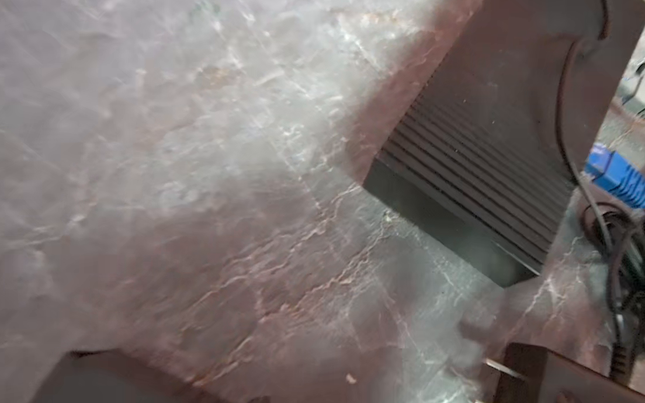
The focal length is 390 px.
<question>what's the real distance the spot at [232, 215] to the spot at [166, 116]
Give it in millimetres.</question>
<answer>The segment joining the spot at [232, 215] and the spot at [166, 116] has a length of 40 mm.</answer>
<question>Does the spot at [519, 369] appear closer to the camera than the spot at [166, 116] in this picture? Reply YES or NO.</question>
<answer>YES</answer>
<question>depth of the spot at [127, 6]
Give it in millimetres.</question>
<answer>The spot at [127, 6] has a depth from the camera of 161 mm.</answer>
<question>Give me the range from the camera to the spot at [232, 215]. Give it in millimetres.</question>
<answer>Seen from the camera, the spot at [232, 215] lies at a depth of 147 mm.</answer>
<question>Where along the depth axis is the spot at [156, 222], counting from the camera? Give it in millimetres.</question>
<answer>The camera sees the spot at [156, 222] at a depth of 145 mm.</answer>
